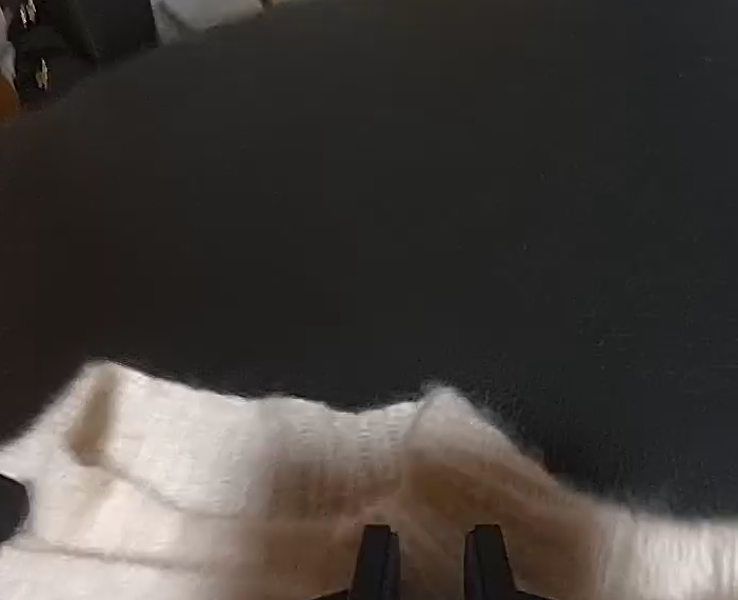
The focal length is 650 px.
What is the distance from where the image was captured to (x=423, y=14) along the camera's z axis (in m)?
0.276

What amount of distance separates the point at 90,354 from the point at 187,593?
0.122 meters

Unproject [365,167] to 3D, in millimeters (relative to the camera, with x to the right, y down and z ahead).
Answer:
(-2, -47, 225)

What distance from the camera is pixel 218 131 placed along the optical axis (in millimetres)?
282

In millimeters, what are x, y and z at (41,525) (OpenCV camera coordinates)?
(-100, 65, 167)

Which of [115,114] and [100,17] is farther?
[100,17]

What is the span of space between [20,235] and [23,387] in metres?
0.116

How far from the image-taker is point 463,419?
5.84 inches

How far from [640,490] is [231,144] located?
0.707 ft

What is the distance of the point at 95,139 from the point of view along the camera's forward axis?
33.8cm

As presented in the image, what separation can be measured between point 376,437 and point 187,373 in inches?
3.14

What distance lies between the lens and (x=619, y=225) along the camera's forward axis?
0.171 meters

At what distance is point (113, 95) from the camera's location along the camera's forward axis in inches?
14.44

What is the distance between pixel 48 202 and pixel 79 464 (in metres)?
0.197

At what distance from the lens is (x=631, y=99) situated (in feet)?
0.649

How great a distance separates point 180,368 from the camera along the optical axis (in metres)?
0.205

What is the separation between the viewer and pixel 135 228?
0.265 m

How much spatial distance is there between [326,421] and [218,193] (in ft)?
0.416

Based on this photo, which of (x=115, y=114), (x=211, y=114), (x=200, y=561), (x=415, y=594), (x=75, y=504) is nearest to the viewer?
(x=415, y=594)

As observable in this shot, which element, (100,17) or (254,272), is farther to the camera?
(100,17)

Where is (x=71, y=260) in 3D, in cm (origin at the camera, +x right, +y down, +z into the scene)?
(-13.8, -2.1, 27.5)

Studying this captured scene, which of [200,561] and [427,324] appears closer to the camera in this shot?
[200,561]

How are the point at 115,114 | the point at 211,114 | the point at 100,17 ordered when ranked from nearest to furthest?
the point at 211,114, the point at 115,114, the point at 100,17
